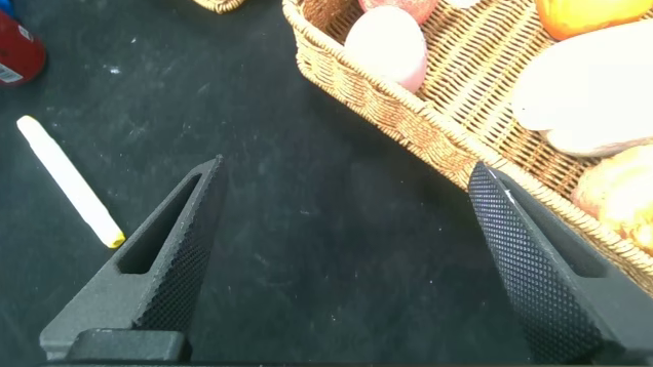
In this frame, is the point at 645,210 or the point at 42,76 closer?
the point at 645,210

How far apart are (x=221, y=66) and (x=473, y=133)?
0.755ft

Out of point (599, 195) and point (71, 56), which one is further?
point (71, 56)

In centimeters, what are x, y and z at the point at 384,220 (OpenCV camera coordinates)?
(4.5, 2.9, 25.9)

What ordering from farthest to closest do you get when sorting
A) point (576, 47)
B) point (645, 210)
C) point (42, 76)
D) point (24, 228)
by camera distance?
1. point (42, 76)
2. point (24, 228)
3. point (576, 47)
4. point (645, 210)

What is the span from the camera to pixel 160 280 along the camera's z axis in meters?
0.07

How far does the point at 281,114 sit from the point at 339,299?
0.16 meters

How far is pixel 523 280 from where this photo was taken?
9.2 centimetres

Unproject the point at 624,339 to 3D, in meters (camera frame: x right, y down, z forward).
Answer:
(0.058, 0.030, 0.064)

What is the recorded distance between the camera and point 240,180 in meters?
0.28

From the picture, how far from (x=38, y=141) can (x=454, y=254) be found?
362 millimetres

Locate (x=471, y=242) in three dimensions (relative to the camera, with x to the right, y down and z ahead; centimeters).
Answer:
(10.9, 4.4, 25.0)

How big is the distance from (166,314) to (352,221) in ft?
0.64

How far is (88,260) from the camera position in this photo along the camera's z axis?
26.8 centimetres

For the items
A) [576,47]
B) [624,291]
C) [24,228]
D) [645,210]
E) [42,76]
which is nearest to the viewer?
[624,291]

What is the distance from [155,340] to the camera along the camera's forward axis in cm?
6.1

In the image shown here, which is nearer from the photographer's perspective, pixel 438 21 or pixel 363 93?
pixel 363 93

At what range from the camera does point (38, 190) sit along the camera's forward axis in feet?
0.94

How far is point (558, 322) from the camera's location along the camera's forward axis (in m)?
0.08

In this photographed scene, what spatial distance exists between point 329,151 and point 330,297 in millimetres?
116

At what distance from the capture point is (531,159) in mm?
261

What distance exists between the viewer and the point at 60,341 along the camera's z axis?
62 mm

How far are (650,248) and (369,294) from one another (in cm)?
16.6
